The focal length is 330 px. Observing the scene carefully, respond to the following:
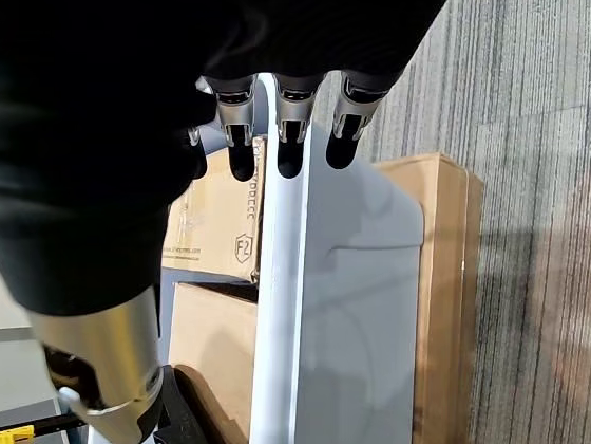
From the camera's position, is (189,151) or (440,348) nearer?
(189,151)

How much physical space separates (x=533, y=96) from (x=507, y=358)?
379 mm

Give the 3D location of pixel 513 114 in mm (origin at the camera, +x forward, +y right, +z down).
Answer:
(529, 325, -160)

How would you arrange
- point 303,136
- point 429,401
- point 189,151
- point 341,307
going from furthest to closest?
point 429,401 → point 341,307 → point 303,136 → point 189,151

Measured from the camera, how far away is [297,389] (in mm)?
207

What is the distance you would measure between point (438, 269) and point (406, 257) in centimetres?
6.2

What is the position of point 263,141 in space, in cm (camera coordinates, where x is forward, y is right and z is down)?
(29.3, -2.9, -7.1)

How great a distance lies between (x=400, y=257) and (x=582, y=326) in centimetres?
27.2

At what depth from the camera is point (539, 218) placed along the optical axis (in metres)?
0.49

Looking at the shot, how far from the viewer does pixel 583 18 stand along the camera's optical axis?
0.49m

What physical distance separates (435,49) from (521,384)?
55.1 centimetres

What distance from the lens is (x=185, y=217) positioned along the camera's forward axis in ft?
1.25

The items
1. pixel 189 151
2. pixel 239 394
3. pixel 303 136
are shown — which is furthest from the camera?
pixel 239 394

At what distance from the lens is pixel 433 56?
2.028 ft

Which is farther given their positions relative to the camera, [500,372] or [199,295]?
[500,372]

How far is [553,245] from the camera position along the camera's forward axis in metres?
0.48

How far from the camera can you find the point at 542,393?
18.04 inches

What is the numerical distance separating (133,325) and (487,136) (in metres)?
0.60

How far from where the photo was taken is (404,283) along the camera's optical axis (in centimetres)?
39.5

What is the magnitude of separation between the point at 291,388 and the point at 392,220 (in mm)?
214

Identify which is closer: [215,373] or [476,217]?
[215,373]

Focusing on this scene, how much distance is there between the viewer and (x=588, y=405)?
42.9 cm

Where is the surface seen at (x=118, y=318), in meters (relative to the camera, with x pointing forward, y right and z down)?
(0.063, -0.035, 0.019)
